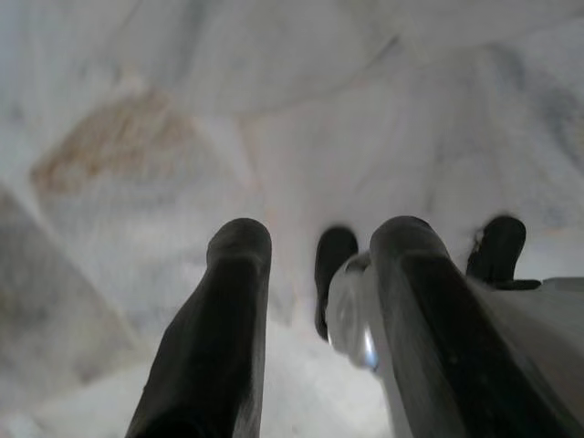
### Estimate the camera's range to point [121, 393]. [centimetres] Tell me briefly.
The distance from the camera to point [121, 393] is 65.1 cm.

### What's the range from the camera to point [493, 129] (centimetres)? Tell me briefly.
The depth of point [493, 129] is 58.5 cm.

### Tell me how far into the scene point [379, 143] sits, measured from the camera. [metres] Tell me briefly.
Point [379, 143] has a depth from the camera of 0.589 m.

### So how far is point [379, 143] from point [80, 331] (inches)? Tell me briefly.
Between point [379, 143] and point [80, 331], the distance is 23.2 in.

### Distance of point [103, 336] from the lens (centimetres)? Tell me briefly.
The estimated depth of point [103, 336] from the camera is 63.4 cm.

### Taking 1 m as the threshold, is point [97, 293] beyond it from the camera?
nope

